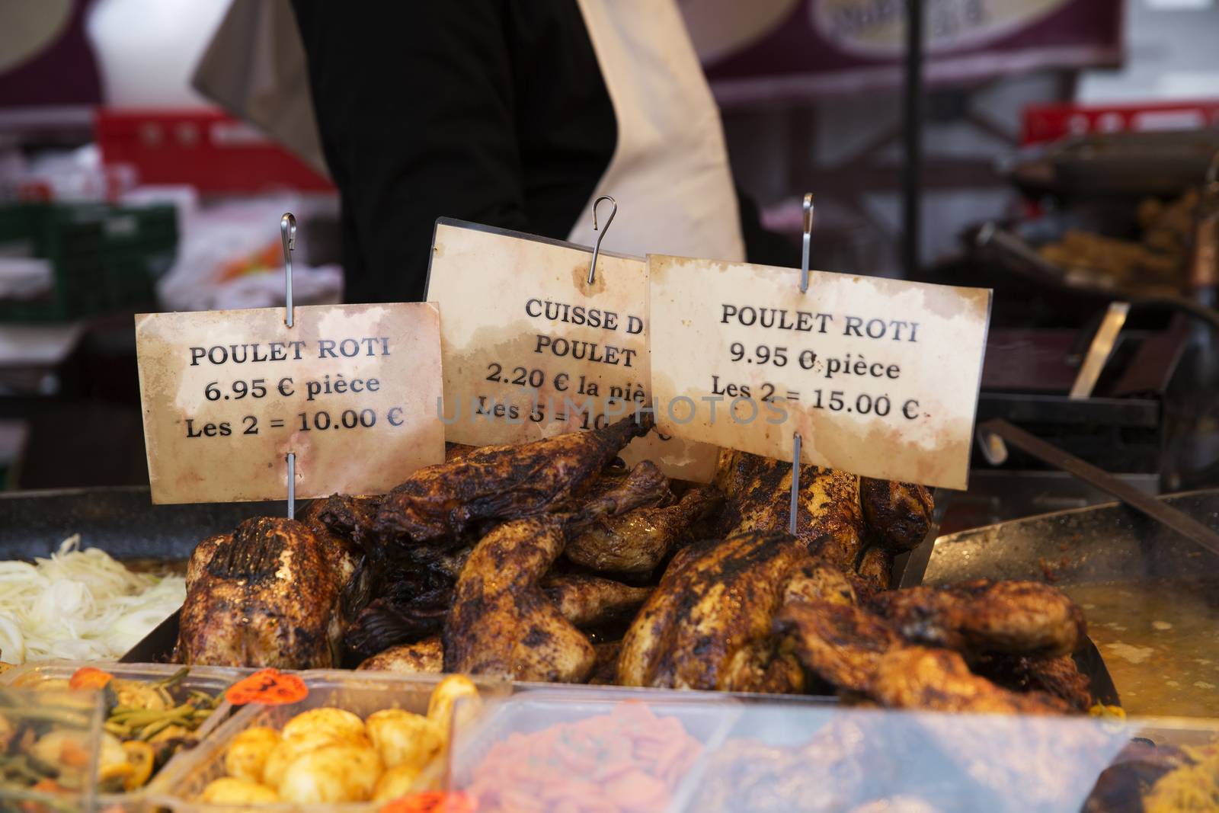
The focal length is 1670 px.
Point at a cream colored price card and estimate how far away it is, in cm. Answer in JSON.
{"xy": [820, 366], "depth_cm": 100.4}
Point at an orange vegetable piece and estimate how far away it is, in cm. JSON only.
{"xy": [267, 689], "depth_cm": 90.1}
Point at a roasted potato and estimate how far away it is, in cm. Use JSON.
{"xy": [332, 776], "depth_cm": 82.1}
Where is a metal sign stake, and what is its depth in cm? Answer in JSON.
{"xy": [802, 289], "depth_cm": 99.3}
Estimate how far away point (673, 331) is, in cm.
104.3
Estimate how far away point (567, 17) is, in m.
1.440
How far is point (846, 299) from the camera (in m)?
0.988
